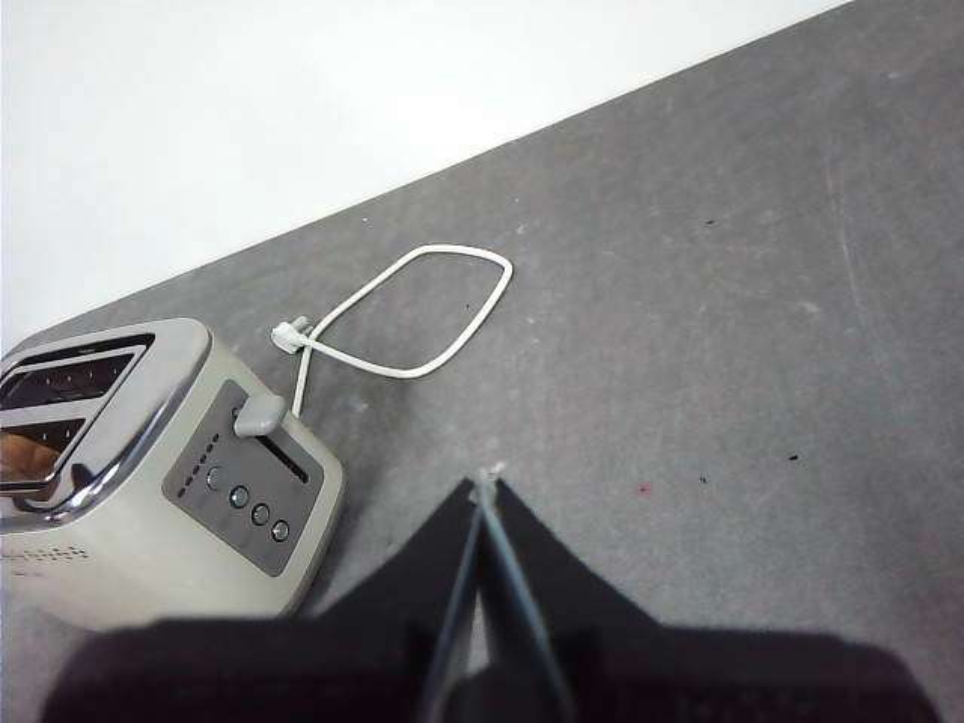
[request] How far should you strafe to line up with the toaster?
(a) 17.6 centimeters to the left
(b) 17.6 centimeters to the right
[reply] (a) 17.6 centimeters to the left
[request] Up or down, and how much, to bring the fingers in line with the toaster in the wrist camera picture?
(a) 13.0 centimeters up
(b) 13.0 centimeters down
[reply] (b) 13.0 centimeters down
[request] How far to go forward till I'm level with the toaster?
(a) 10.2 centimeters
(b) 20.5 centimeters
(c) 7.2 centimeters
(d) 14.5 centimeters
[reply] (b) 20.5 centimeters
